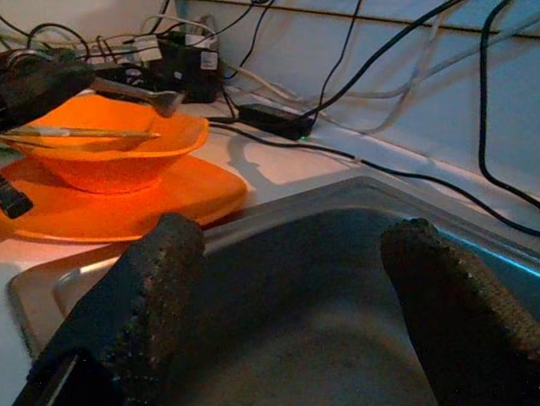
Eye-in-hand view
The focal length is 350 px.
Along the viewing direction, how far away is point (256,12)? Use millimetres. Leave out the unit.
649

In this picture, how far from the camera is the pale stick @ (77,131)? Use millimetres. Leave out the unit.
321

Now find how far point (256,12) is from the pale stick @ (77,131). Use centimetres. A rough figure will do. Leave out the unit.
46

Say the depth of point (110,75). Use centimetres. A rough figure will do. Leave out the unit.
55

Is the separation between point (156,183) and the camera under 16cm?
nope

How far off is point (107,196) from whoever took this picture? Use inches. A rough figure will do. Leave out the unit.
13

